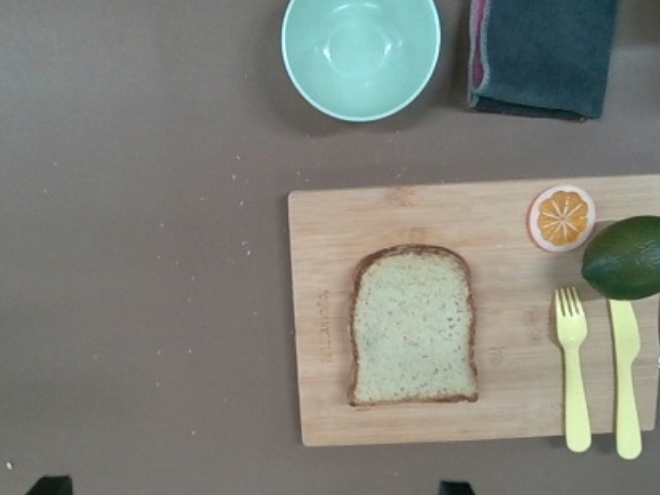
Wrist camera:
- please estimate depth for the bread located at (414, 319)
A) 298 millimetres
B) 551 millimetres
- B
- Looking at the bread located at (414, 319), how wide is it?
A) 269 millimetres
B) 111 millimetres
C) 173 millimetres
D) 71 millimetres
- B
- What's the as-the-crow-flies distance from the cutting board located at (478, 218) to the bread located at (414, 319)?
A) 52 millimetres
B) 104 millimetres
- B
